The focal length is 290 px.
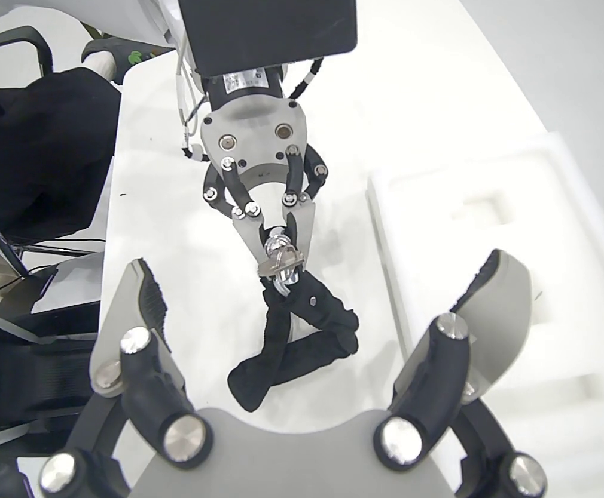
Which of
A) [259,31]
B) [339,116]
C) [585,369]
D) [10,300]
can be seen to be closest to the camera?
[259,31]

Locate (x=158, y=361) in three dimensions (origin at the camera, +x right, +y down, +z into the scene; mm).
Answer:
(-40, 31, 78)

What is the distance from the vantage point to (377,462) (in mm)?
55

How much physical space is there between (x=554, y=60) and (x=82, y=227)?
5.771 ft

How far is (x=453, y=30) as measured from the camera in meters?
0.409

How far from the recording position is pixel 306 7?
102mm

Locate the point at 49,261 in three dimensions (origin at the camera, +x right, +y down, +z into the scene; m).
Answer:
(-0.693, 0.036, 0.755)

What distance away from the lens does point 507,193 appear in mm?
287

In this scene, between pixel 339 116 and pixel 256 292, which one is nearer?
pixel 256 292

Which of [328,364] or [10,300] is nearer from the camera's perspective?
[328,364]

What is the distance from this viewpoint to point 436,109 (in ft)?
1.217

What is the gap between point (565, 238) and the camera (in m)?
0.265

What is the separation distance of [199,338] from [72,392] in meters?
0.534

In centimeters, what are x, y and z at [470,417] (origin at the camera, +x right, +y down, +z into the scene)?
(4.7, 4.8, 7.8)

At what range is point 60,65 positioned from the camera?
1.569 metres

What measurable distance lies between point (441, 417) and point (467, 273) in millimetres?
244

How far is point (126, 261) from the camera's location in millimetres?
388

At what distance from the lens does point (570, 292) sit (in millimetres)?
250

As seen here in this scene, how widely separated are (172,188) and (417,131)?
1.147ft

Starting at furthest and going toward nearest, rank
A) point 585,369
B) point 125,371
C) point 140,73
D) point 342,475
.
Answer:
point 140,73 > point 585,369 > point 125,371 > point 342,475

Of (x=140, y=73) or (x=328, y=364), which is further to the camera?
(x=140, y=73)

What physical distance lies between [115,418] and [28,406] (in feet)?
2.571

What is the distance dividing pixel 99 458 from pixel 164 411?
25 mm
